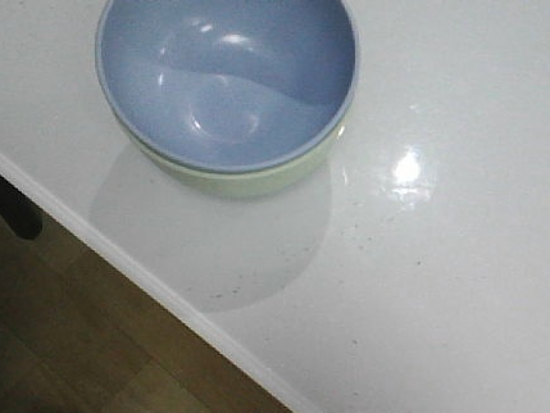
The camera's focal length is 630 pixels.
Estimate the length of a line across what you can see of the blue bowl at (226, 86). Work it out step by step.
Real size: about 12.7 cm
Edges: (103, 87), (354, 87)
Apparent size = 354 - 103 = 251 px
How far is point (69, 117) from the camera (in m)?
0.398
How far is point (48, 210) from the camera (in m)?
0.377
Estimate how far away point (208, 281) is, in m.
0.360
